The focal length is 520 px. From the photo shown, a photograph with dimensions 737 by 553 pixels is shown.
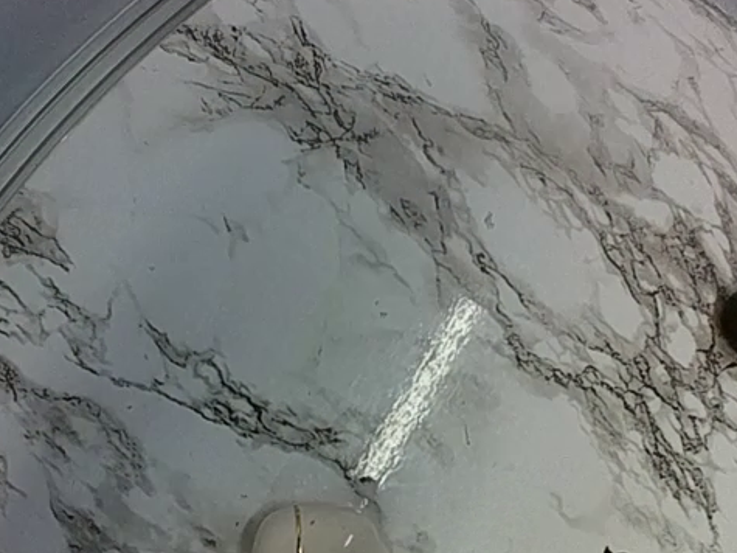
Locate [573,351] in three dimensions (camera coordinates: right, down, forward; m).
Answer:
(0.090, 0.032, 0.217)

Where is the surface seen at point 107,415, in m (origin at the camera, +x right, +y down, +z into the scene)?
(-0.095, 0.049, 0.169)

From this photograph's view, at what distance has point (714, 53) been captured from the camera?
323mm

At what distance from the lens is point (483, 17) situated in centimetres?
26.4

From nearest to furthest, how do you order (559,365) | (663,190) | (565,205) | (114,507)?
(114,507), (559,365), (565,205), (663,190)

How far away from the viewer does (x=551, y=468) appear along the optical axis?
200 millimetres

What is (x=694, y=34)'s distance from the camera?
1.056 ft

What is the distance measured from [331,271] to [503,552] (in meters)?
0.133

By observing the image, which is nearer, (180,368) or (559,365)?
(180,368)

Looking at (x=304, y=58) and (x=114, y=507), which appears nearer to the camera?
(x=114, y=507)

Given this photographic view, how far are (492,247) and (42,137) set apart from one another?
0.666 ft

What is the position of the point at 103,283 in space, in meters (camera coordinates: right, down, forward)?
(-0.101, 0.001, 0.182)

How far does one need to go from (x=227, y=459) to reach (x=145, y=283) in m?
0.072

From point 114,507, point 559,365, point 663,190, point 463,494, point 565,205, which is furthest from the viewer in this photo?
point 663,190

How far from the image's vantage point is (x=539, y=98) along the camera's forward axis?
0.836 feet

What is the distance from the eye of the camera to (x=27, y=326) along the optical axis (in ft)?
0.560

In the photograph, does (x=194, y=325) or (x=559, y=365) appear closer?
(x=194, y=325)

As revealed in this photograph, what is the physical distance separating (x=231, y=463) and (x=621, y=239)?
0.206 m

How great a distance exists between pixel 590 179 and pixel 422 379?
137 mm

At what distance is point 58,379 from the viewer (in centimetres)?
16.8

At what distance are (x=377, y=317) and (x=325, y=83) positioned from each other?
11.0 cm

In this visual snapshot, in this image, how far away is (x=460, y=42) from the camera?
0.254 metres

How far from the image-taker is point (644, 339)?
0.228 metres
